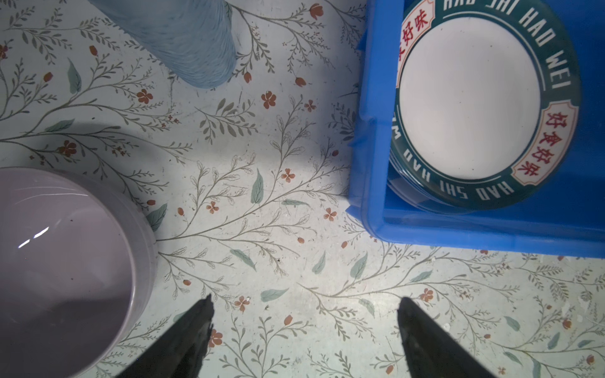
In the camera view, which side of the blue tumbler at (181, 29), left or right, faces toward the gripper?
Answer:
right
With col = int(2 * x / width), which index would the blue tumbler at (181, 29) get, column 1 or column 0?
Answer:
column 0
